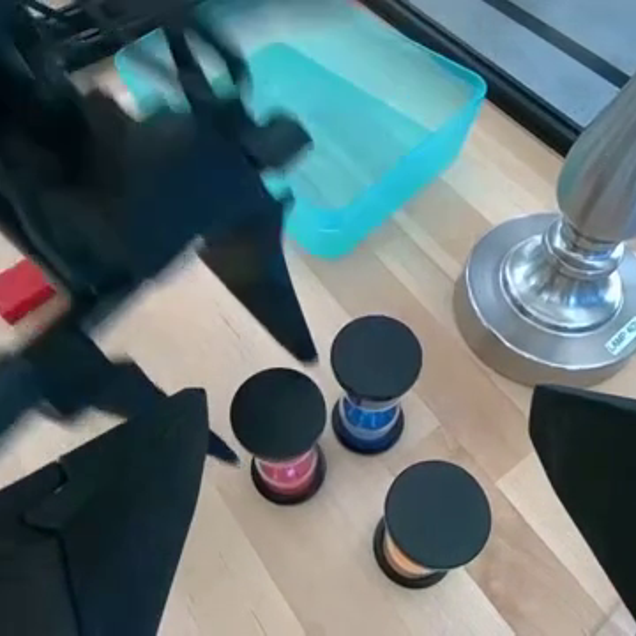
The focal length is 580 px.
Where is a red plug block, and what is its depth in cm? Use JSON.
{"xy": [16, 290], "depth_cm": 41.5}
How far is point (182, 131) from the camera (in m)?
0.17
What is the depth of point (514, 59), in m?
1.85
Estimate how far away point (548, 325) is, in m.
0.36
